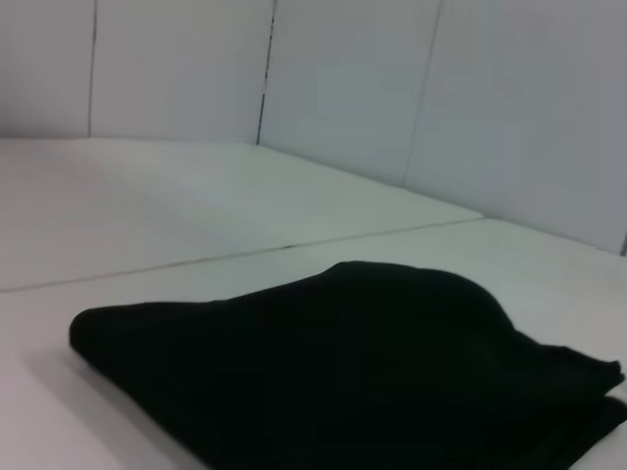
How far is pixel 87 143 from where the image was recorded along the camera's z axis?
0.985m

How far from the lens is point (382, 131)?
1.070 meters

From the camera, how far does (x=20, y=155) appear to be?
82.6 centimetres

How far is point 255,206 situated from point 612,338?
1.415 ft

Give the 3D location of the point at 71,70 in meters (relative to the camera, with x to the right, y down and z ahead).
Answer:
(-0.378, -0.271, 0.966)

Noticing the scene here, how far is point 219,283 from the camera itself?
0.493 meters

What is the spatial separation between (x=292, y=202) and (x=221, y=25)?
0.487 metres

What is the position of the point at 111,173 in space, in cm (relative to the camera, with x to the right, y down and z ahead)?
(-26.2, -8.7, 80.4)

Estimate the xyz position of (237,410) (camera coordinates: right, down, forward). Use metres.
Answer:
(-0.035, 0.088, 0.307)

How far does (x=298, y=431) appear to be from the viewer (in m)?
0.300

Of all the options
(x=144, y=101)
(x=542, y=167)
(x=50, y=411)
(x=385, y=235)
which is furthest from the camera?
(x=144, y=101)

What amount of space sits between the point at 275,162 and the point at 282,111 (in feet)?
0.535

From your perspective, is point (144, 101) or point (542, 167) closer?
point (542, 167)

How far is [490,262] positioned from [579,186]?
0.876 feet

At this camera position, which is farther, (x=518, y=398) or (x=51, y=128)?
(x=51, y=128)

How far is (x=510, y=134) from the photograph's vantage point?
91.9 cm

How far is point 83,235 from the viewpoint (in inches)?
21.67

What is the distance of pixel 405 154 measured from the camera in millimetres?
1046

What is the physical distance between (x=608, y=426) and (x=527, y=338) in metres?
0.091

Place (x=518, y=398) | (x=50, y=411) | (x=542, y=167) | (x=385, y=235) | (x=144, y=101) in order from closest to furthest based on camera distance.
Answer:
(x=50, y=411)
(x=518, y=398)
(x=385, y=235)
(x=542, y=167)
(x=144, y=101)

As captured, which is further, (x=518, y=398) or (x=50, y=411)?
(x=518, y=398)

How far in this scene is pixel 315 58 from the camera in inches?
45.09

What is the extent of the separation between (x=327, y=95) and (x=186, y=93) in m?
0.265
